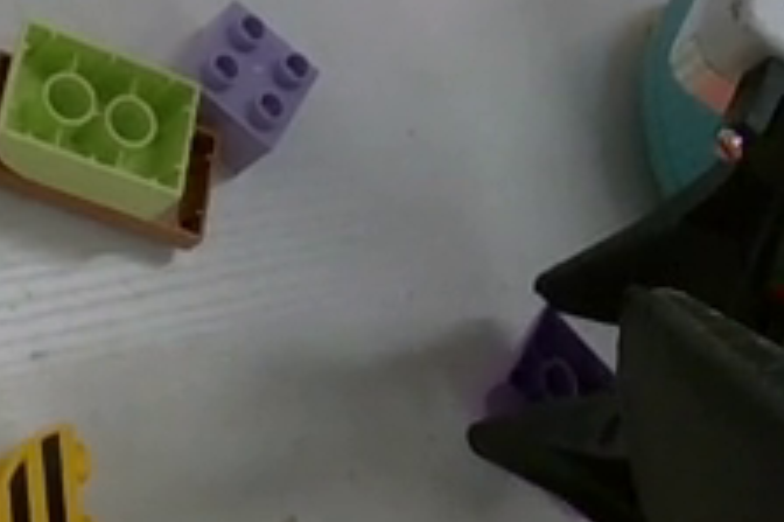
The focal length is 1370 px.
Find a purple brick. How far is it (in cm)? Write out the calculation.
Location: (257, 82)
Edge pixels: (195, 39), (286, 131)
Span in pixels = sqrt((286 - 195)^2 + (131 - 39)^2) = 129 px
Real span: about 3.5 cm
Distance = focal length * real span / span in pixels = 1370 * 3.5 / 129 = 37.2 cm
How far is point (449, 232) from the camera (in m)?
0.410
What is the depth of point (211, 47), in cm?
36.5
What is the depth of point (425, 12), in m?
0.436
